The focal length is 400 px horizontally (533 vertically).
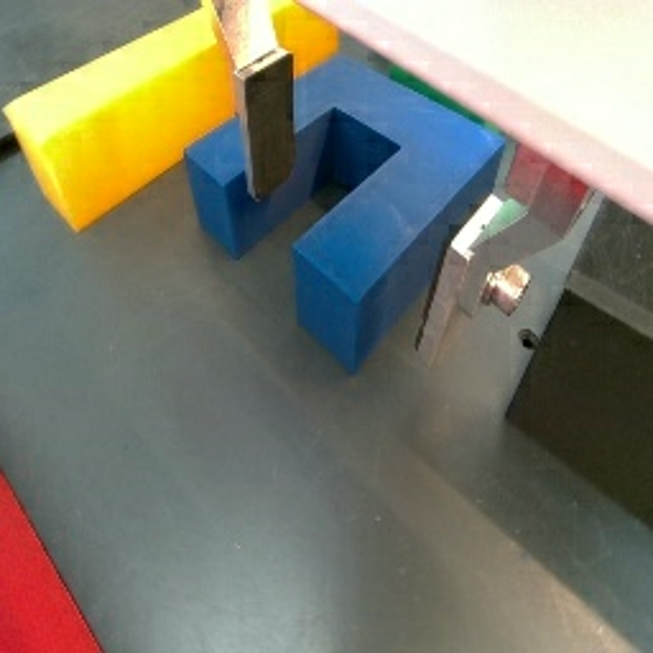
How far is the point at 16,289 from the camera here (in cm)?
17.5

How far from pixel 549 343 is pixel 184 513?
0.379ft

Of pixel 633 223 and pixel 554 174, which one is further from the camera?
pixel 633 223

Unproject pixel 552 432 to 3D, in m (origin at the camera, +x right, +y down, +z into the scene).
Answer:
(0.075, 0.025, 0.127)

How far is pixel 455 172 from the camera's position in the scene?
0.535 ft

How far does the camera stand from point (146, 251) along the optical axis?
7.32 inches

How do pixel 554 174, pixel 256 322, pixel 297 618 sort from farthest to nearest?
pixel 256 322, pixel 297 618, pixel 554 174

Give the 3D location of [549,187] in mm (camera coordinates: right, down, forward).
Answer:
(50, -23, 86)

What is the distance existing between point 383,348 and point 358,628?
7.4cm

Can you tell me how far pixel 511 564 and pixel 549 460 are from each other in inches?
1.25

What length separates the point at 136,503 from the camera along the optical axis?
0.415 ft

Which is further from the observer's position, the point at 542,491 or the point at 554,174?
the point at 542,491

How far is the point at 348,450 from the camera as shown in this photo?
0.134m

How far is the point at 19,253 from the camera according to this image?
18.7 cm

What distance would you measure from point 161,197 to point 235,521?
0.454 feet

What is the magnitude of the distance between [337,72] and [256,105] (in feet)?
0.237

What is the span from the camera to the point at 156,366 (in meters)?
0.153

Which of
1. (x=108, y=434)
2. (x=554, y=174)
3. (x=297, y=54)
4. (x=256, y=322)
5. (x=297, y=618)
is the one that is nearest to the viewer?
(x=554, y=174)

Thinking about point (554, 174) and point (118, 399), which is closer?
point (554, 174)

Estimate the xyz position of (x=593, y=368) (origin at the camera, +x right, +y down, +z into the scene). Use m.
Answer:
(0.074, 0.008, 0.107)

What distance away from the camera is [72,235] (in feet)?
0.631

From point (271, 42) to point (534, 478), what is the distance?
0.149m

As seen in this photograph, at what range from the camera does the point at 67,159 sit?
0.583 feet
